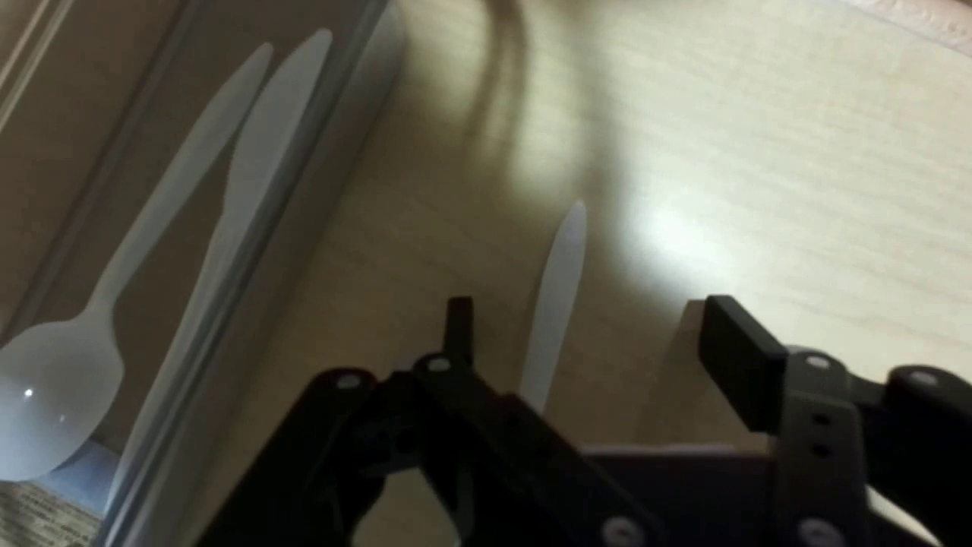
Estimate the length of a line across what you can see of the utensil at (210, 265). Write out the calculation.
Actual size ≈ 14.9 cm
Opposite edges: (109, 502), (308, 39)
Size in pixels = sqrt((308 - 109)^2 + (502 - 39)^2) = 504 px
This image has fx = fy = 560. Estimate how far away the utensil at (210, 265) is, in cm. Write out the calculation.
Distance from the camera = focal length * actual size / size in pixels = 560 * 14.9 / 504 = 16.6 cm
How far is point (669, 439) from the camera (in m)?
0.175
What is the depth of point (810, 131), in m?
0.182
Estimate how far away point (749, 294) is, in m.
0.178
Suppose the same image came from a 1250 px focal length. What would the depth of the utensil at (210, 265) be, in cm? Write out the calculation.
Distance from the camera = focal length * actual size / size in pixels = 1250 * 14.9 / 504 = 37.0 cm
